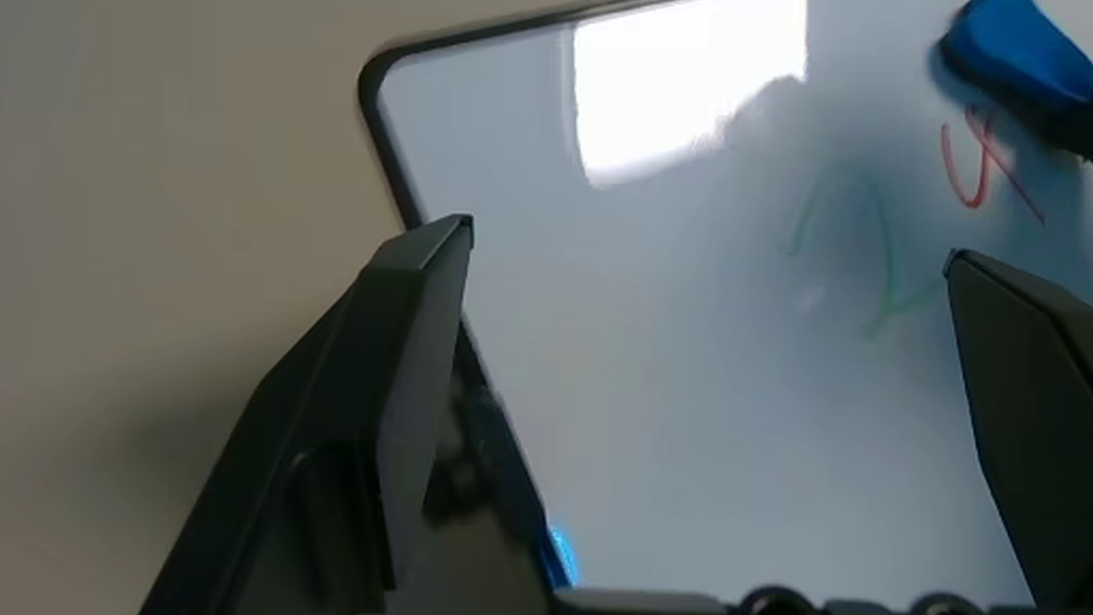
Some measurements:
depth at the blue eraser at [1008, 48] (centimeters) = 19
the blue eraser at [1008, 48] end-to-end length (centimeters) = 3
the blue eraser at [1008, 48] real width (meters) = 0.02
